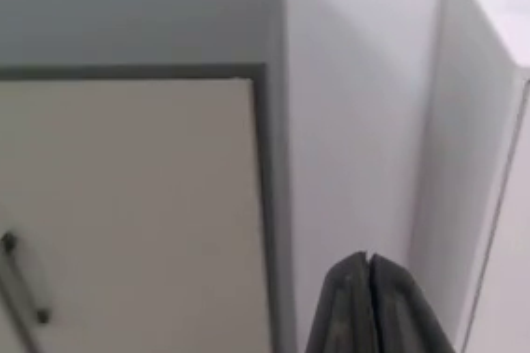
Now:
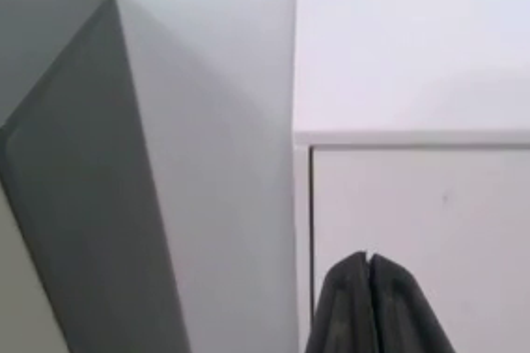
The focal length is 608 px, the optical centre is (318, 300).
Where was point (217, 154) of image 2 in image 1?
[352, 114]
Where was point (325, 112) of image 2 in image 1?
out of view
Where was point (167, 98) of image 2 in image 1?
[314, 61]
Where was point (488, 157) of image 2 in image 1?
out of view
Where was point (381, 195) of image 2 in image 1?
out of view
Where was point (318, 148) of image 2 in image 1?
out of view
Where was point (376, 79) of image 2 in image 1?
out of view
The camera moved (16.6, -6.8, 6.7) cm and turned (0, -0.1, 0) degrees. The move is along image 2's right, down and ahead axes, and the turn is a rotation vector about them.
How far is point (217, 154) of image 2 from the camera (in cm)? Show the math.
Match in image 1: (352, 114)
Lens distortion: small
With the camera's turn undone = (352, 114) rotated by (0, 0.1, 0) degrees = (353, 114)
Shift in x = 353 − 217 = 136 px
Pixels from centre = 353 − 318 = 35 px
Depth = (focal length × move right − pixels from centre × move ahead) / shift = (608 × 16.6 − 35 × 6.7) / 136 = (10092.8 − 234.5) / 136 = 9858.3 / 136 = 72.5 cm
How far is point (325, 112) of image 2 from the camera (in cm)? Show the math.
Match in image 1: out of view, so can't triangulate
Estimated depth ≈ 40.4 cm
